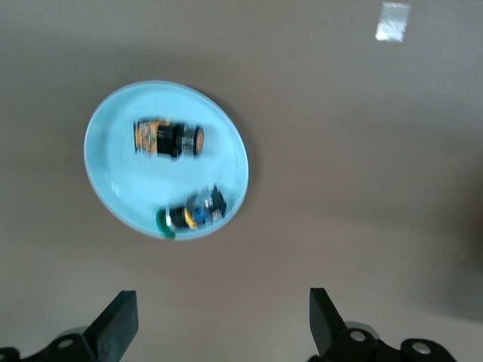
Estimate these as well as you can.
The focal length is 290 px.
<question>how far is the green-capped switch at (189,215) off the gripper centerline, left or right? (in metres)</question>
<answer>Probably 0.050 metres left.</answer>
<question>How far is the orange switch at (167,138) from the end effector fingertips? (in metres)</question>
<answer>Close to 0.183 metres.</answer>
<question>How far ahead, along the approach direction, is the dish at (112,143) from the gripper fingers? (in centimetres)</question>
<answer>17.9 centimetres.</answer>
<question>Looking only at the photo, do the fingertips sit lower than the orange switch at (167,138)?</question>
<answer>Yes.</answer>
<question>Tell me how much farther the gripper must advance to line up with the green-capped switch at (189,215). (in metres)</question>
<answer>About 0.165 metres along the axis.</answer>
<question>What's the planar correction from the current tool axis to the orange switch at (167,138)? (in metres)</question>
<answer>You'd move 0.067 metres left and 0.097 metres up.</answer>
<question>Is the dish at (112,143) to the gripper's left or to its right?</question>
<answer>Hmm, left.</answer>
